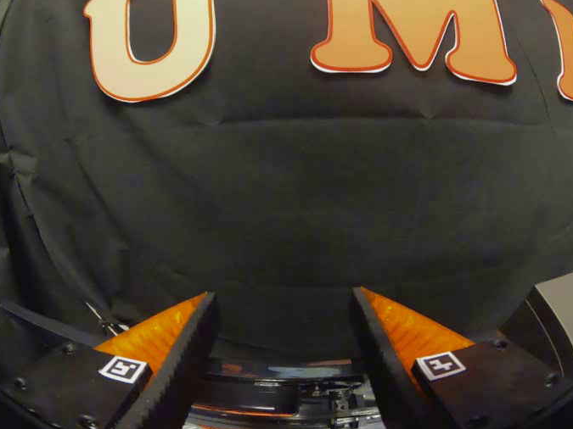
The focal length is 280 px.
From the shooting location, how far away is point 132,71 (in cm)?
39.7

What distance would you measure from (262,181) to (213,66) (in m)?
0.245

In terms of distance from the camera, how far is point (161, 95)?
42.0 centimetres

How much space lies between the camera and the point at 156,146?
47.4 centimetres

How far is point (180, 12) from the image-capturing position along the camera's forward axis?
328 mm

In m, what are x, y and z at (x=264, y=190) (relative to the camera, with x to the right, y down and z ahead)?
(-0.039, -0.049, 0.488)

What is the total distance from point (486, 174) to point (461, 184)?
61 millimetres

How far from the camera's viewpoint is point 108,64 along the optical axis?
0.388m

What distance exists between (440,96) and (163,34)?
494 mm

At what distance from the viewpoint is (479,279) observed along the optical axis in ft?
1.753

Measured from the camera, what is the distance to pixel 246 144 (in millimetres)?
450

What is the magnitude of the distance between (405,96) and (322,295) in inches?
19.21

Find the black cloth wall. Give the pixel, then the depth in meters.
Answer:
(279, 214), 0.508 meters

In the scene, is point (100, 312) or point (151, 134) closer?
point (151, 134)

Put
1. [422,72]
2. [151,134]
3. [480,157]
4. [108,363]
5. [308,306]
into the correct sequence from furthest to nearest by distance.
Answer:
[308,306] → [151,134] → [480,157] → [422,72] → [108,363]

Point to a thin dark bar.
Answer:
(42, 325)

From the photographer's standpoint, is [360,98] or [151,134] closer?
[360,98]

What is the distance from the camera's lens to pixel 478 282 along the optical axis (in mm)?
539

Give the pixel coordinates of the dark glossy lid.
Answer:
(279, 388)

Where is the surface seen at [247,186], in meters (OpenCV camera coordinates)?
(-0.069, -0.057, 0.489)
